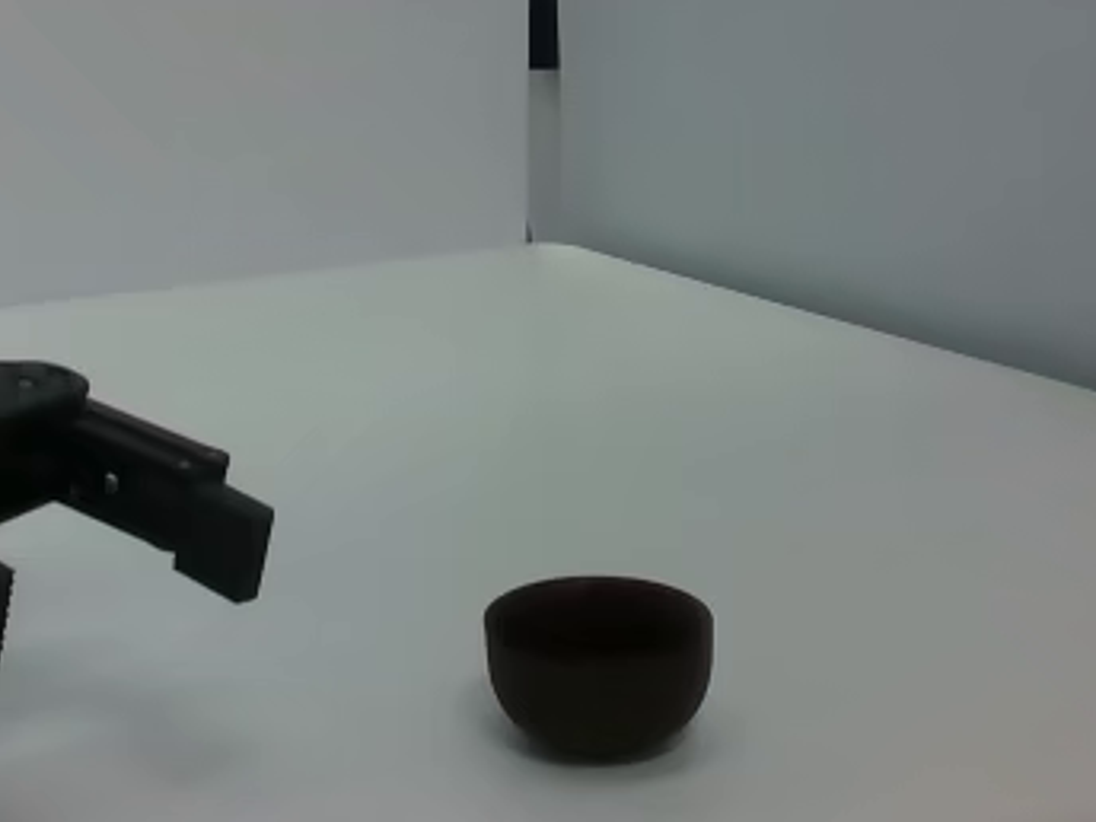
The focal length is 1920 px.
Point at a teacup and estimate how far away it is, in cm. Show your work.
Position in the image: (600, 667)
Opposite edges: (489, 670), (712, 670)
Apparent span = 712 - 489 = 223 px
Actual span ≈ 4.9 cm
Depth = focal length * actual span / apparent span = 1920 * 4.9 / 223 = 42.2 cm
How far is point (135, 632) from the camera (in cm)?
50.3
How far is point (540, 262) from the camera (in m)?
0.973
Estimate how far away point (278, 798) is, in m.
0.411
